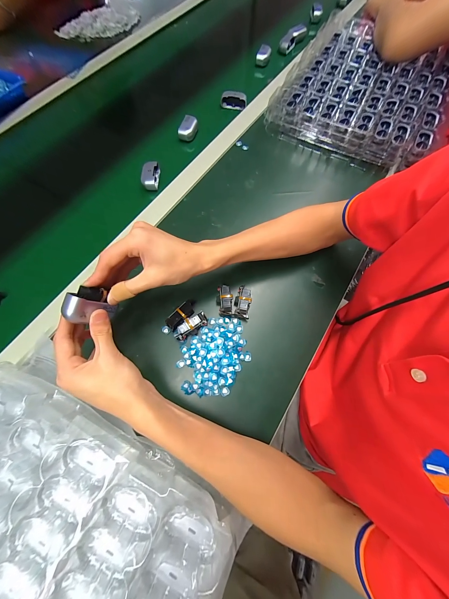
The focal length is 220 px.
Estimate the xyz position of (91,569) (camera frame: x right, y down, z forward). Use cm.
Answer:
(-13.5, 27.3, 21.9)

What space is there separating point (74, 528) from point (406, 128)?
0.81 metres

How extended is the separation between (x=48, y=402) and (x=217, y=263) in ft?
0.89

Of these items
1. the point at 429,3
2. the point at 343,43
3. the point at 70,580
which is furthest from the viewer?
the point at 343,43

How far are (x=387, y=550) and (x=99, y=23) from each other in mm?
1195

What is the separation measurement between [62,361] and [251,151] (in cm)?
51.9

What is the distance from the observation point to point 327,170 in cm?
47.5

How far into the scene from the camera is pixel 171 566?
8.65 inches

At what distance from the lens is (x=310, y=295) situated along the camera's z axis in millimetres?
363

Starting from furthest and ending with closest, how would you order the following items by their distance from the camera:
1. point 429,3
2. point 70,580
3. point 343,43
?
point 343,43, point 429,3, point 70,580

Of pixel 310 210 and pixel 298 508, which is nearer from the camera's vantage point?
pixel 298 508

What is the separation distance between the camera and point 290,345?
0.33 meters

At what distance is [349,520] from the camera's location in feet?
0.68

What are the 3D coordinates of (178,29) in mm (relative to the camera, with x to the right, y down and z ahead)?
(-141, -831, 665)

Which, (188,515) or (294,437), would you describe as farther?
(294,437)

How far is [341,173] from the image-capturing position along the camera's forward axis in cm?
47.0

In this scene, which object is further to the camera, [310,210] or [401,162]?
[401,162]

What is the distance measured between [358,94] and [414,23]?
6.32 inches

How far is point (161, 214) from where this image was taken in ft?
1.35

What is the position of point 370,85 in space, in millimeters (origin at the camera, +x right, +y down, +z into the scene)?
(321, -469, 475)

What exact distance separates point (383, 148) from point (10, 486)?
2.529 feet

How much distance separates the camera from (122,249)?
231 millimetres

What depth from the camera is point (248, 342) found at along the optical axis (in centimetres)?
33.1
